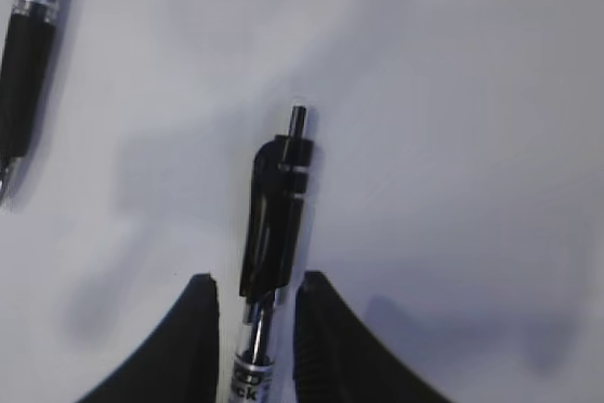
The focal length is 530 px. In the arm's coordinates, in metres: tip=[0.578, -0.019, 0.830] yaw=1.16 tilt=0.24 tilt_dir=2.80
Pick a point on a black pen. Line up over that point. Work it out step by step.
Black pen: pixel (273, 219)
Where the gripper would land: (254, 244)
Error right in the picture: about 0.005 m
Error up in the picture: about 0.008 m
Picture right, in the arm's axes = (cos(yaw), sin(yaw)) = (cos(1.16), sin(1.16)) = (0.399, 0.917)
Picture up, in the arm's axes = (-sin(yaw), cos(yaw)) = (-0.917, 0.399)
Move = error right * picture right + error up * picture up = 0.005 * (0.399, 0.917) + 0.008 * (-0.917, 0.399) = (-0.005, 0.008) m
New position = tip + move = (0.578, -0.019) + (-0.005, 0.008) = (0.573, -0.011) m
Distance to move = sqrt((-0.005)^2 + 0.008^2) = 0.009 m
Lined up before moving (within 0.02 m)? 0.009 < 0.02, so yes
